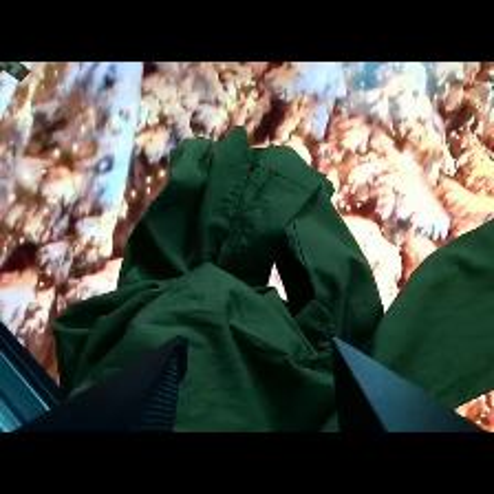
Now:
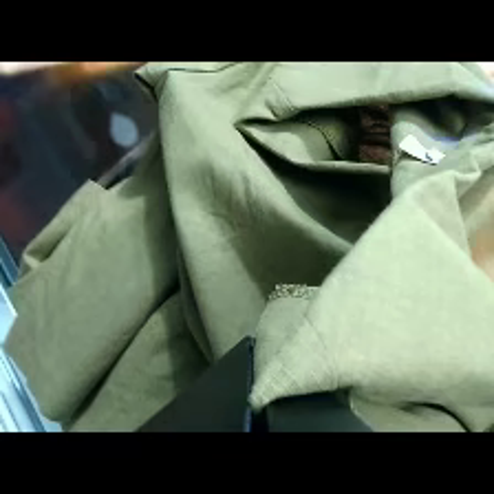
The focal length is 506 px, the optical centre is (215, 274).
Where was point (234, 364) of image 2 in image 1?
on the gripper
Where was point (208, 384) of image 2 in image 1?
on the gripper
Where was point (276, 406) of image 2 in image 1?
on the gripper
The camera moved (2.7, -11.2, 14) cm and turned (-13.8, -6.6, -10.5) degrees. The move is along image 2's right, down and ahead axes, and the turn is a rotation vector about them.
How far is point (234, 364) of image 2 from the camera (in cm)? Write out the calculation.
Same point in image 1: it moves with the camera, so can't triangulate
Depth by eye ~ 13.9 cm
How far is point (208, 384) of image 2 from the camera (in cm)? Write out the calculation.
Same point in image 1: it moves with the camera, so can't triangulate
Depth by eye ~ 12.5 cm
